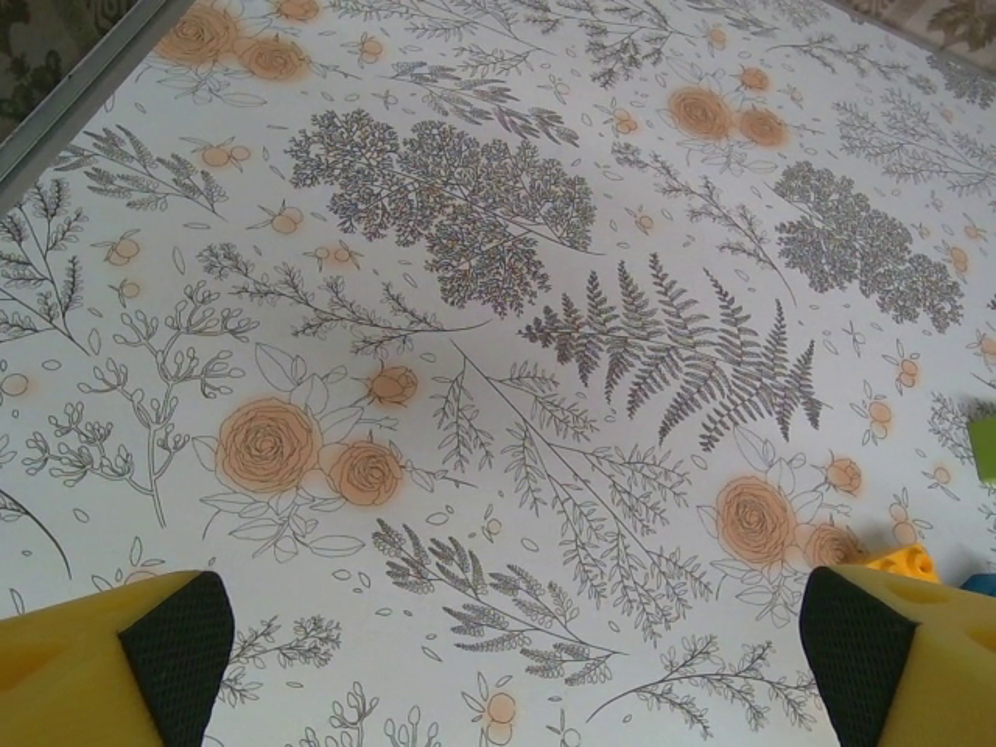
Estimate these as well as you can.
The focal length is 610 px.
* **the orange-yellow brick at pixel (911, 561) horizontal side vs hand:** Right.
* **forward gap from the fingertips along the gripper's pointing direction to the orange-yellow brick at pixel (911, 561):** 0.13 m.
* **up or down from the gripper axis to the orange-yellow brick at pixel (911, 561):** Down.
